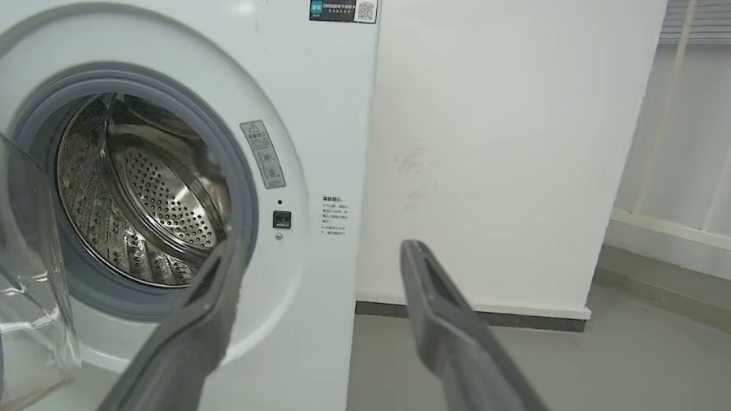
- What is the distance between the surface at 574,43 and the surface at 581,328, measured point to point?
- 771 mm
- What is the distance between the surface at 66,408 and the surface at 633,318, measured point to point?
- 1524 mm
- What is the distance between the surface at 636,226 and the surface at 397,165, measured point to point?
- 1136 mm
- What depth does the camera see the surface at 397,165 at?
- 1054 mm from the camera.
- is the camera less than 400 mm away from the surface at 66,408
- no
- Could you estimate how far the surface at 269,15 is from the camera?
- 406 mm from the camera.
